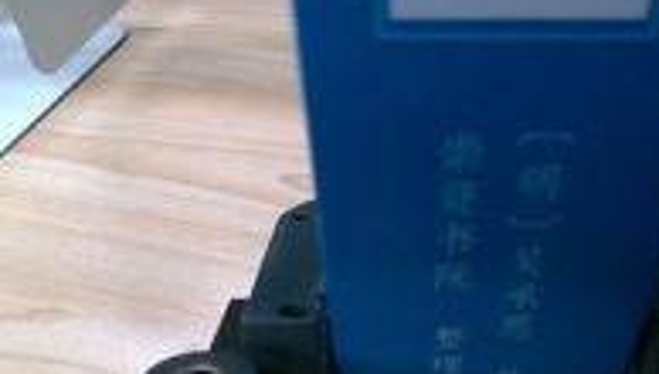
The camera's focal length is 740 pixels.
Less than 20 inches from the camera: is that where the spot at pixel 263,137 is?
yes

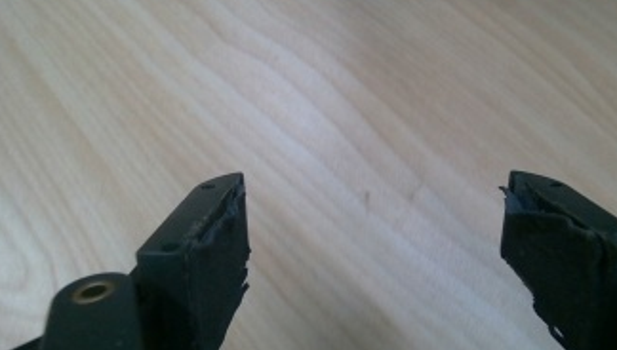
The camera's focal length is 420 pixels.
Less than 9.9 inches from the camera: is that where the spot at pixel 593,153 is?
yes

